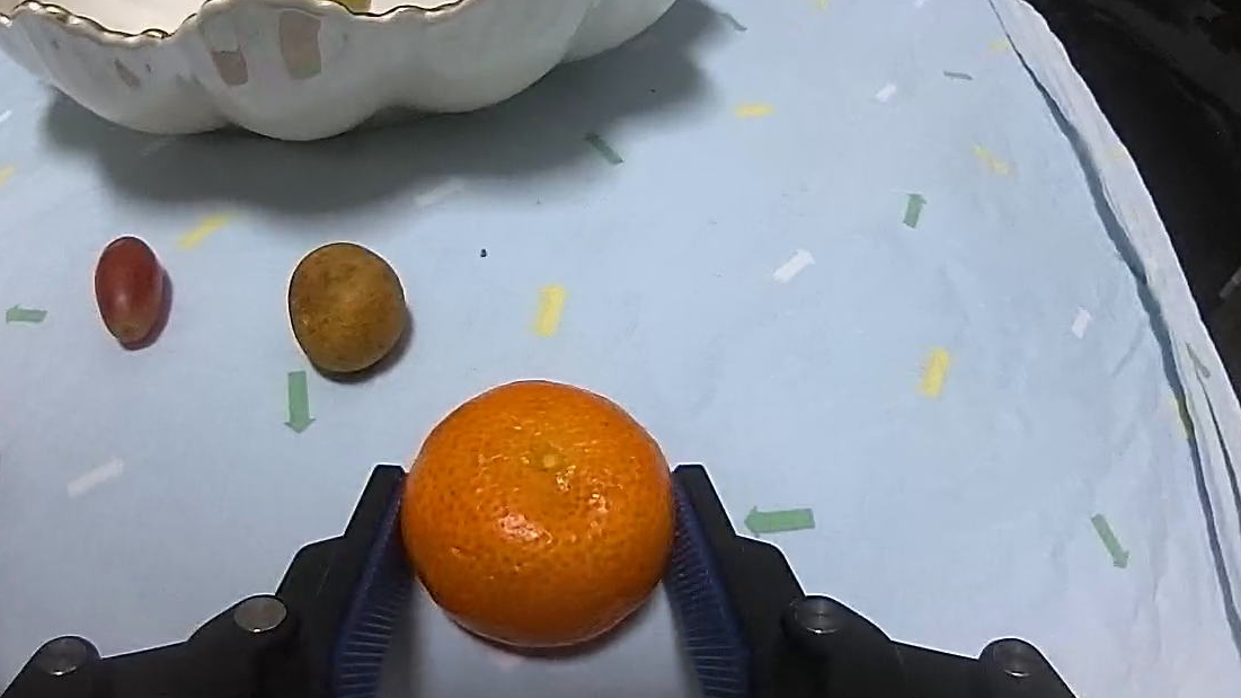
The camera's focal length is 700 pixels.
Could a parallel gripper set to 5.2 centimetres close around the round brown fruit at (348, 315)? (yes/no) Yes
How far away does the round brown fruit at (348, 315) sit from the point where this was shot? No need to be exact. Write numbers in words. Fourteen centimetres
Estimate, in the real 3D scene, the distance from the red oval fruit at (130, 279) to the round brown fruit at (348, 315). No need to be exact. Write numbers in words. Six centimetres
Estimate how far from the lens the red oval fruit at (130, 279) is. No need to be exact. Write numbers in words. Fifteen centimetres
